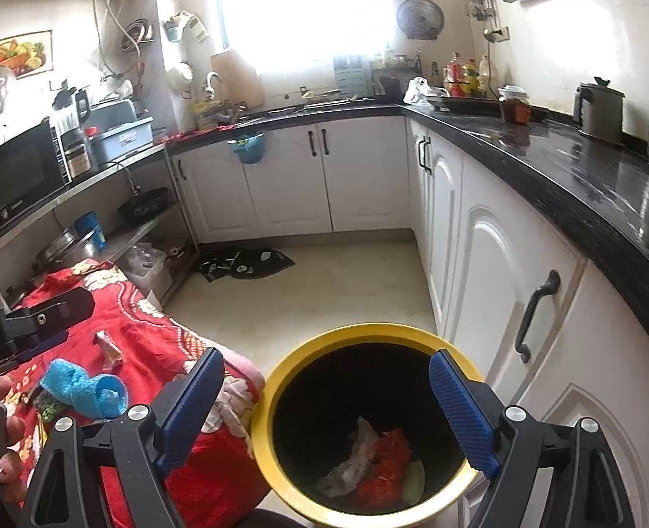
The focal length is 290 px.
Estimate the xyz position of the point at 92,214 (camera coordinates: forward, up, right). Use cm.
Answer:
(105.9, 25.0, -110.9)

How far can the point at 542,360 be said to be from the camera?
0.237m

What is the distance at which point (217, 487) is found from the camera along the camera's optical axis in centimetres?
20.9

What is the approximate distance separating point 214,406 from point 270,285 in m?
1.187

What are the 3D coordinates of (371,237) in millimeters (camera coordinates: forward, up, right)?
(1565, 142, 253)

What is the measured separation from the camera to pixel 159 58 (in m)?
1.308

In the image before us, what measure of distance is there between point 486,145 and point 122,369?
21.47 inches

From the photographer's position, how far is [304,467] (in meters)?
0.339

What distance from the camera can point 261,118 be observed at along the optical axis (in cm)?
146.2

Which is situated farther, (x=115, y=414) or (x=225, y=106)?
(x=225, y=106)

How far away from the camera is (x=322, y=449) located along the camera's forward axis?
401 millimetres

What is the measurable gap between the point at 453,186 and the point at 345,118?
81.2cm

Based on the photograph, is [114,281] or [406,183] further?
[406,183]

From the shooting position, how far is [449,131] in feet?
1.516

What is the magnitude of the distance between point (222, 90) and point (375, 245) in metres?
1.385

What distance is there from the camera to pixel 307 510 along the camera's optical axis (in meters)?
0.197

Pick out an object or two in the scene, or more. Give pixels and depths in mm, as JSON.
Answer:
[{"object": "white crumpled wrapper", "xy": [353, 463], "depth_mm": 363}, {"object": "red-orange wrapper", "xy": [387, 468], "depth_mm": 344}, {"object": "yellow-rimmed bin", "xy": [368, 516], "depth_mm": 188}, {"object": "white cabinet doors", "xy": [487, 296], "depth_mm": 429}]

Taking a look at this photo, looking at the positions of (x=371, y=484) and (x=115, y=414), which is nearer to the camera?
(x=115, y=414)
